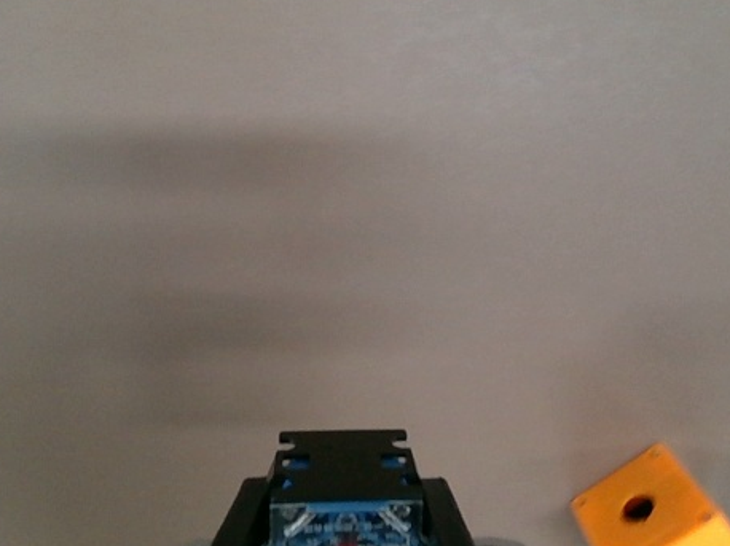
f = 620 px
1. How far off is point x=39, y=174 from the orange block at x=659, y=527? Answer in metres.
Approximately 0.401m.
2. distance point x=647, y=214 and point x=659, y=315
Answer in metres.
Approximately 0.064m.
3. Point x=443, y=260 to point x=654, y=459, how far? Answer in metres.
Approximately 0.188m.
